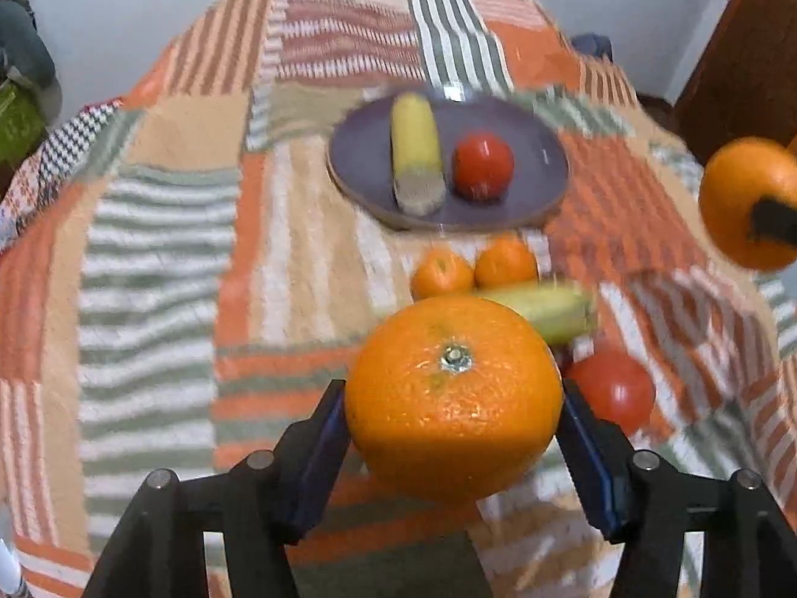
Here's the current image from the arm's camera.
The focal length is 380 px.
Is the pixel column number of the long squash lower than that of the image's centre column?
no
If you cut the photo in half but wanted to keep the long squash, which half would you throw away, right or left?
left
